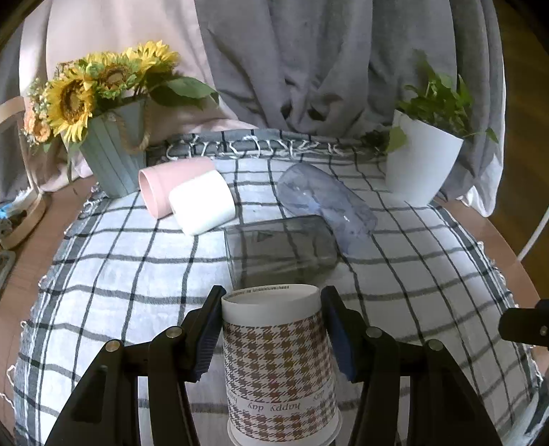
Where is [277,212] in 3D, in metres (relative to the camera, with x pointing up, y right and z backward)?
(0.015, 0.004, -0.306)

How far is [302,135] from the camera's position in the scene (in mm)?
447

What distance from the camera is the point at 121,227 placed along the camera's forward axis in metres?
0.267

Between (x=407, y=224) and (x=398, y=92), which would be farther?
(x=398, y=92)

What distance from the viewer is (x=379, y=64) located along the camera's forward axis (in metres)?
0.353

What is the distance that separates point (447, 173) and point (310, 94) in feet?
1.006

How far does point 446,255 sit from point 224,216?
1.060 ft

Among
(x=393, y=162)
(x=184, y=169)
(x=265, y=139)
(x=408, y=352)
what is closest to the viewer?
(x=408, y=352)

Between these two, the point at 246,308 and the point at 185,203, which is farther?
the point at 185,203

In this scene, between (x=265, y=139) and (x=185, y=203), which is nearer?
(x=185, y=203)

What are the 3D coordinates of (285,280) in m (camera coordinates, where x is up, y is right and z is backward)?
(-0.047, 0.009, -0.176)

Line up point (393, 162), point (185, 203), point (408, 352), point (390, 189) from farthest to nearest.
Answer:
point (390, 189) → point (393, 162) → point (185, 203) → point (408, 352)

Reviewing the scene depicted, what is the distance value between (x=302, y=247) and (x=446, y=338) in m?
0.195

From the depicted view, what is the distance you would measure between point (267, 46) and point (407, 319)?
0.459 meters

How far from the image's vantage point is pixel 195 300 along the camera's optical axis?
194 mm

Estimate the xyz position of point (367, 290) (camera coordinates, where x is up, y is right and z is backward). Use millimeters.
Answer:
(-72, 100, -211)

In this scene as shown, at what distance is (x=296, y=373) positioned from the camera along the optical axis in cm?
8.0

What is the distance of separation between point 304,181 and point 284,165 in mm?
169

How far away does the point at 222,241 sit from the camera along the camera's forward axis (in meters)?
0.257

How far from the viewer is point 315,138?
0.449 metres

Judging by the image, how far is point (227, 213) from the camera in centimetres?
25.7

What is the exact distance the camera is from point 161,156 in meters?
0.415

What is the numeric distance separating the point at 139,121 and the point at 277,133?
27.8cm
